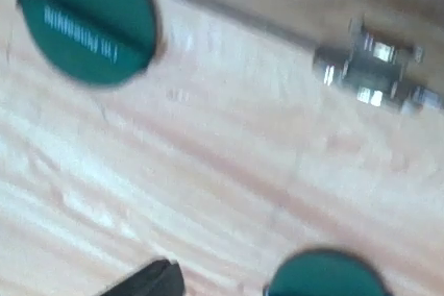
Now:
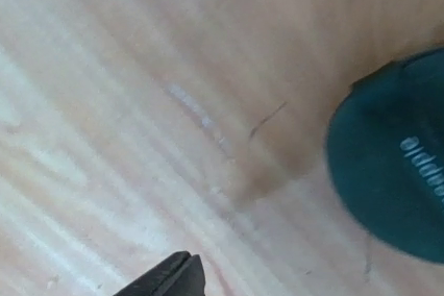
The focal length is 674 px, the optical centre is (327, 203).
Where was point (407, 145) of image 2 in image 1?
[50, 18]
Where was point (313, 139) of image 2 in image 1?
[34, 46]
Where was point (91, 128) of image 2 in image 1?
out of view
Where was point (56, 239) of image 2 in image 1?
out of view
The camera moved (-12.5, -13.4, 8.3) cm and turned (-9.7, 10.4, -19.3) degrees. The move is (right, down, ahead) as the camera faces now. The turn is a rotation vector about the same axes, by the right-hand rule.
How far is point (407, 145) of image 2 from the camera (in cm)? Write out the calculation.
In image 1: (50, 18)
Lens distortion: small
Without the rotation = (50, 18) rotated by (9.7, -10.4, 19.3) degrees = (-19, -256)
Shift in x = -19 - 407 = -426 px
Pixels from centre = -19 - 327 = -346 px
Depth = (focal length × move right - pixels from centre × move ahead) / shift = (674 × (-12.5) - (-346) × 8.3) / (-426) = (-8425 - (-2871.8)) / (-426) = -5553.2 / (-426) = 13.0 cm
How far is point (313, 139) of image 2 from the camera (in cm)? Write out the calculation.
In image 1: (34, 46)
Lens distortion: small
Without the rotation = (34, 46) rotated by (9.7, -10.4, 19.3) degrees = (-47, -231)
Shift in y = -231 - 139 = -370 px
Pixels from centre = -231 - 203 = -434 px
Depth = (focal length × move down - pixels from centre × move ahead) / shift = (674 × (-13.4) - (-434) × 8.3) / (-370) = (-9031.6 - (-3602.2)) / (-370) = -5429.4 / (-370) = 14.7 cm
